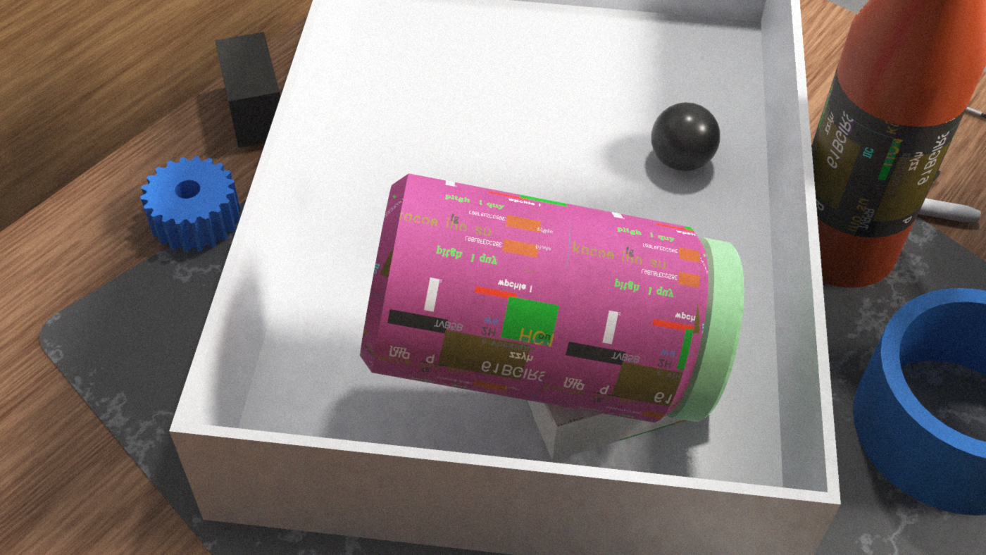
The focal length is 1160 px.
- the block seen at column 249, row 86 compared to the jar seen at column 551, row 302, nearer: The jar.
- the ball seen at column 685, row 136 compared to the surface at column 237, row 232, nearer: The surface at column 237, row 232.
- the surface at column 763, row 539 compared to the gear seen at column 191, row 203, nearer: The surface at column 763, row 539.
- the surface at column 965, row 393 compared to the surface at column 109, row 123, nearer: The surface at column 965, row 393.
- the surface at column 610, row 172 compared to the surface at column 263, row 445, nearer: The surface at column 263, row 445.
- estimated depth of the surface at column 463, row 274: 17.5in.
- estimated 3D distance, the gear seen at column 191, row 203 to the jar seen at column 551, row 302: 9.4in.
